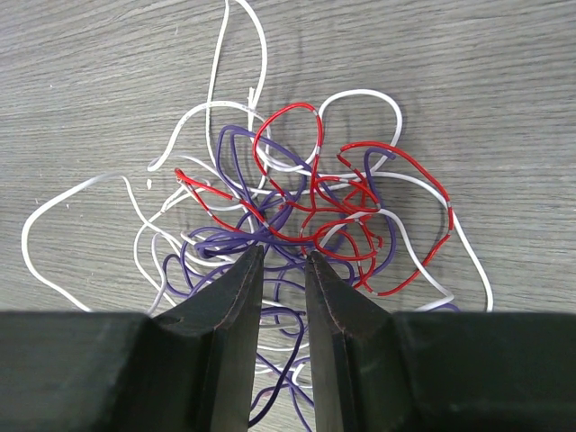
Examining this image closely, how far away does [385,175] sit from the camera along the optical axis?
0.148 meters

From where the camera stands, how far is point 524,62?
0.121 meters

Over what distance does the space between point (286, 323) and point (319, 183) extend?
79 mm

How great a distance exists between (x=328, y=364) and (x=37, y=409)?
47 millimetres

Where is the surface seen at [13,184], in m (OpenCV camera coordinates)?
(-0.207, -0.024, 0.261)

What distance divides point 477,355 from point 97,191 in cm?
24.0

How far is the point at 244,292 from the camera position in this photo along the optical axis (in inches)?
3.78

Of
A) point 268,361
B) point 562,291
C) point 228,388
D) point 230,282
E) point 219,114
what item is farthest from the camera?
point 268,361

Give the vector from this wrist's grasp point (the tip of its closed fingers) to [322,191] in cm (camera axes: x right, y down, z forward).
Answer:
(1.8, -2.9, 1.0)

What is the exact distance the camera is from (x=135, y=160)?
205mm

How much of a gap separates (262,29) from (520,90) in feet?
0.351

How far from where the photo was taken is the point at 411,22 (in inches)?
5.20

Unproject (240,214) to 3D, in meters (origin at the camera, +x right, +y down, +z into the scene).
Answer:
(-0.025, -0.001, 0.183)

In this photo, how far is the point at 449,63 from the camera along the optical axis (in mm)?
130

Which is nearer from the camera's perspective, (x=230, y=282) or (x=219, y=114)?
(x=230, y=282)

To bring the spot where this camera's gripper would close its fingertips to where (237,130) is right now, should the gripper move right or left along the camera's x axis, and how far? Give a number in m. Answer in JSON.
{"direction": "left", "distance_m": 0.020}

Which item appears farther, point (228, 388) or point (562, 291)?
point (562, 291)

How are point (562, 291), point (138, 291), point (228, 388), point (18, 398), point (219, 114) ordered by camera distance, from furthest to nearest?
point (138, 291) > point (219, 114) > point (562, 291) > point (228, 388) > point (18, 398)

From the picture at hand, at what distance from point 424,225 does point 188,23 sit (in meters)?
0.146

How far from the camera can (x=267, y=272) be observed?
0.605 feet

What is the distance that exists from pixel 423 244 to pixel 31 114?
0.853 ft

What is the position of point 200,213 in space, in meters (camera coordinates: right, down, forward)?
(-0.049, -0.001, 0.194)

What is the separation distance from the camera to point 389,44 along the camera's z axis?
0.449 ft

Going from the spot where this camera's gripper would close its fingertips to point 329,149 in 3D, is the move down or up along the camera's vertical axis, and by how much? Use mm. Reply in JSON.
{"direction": "up", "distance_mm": 47}

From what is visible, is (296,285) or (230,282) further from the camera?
(296,285)

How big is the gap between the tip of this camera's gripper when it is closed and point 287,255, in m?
0.025

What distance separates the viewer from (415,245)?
15.0cm
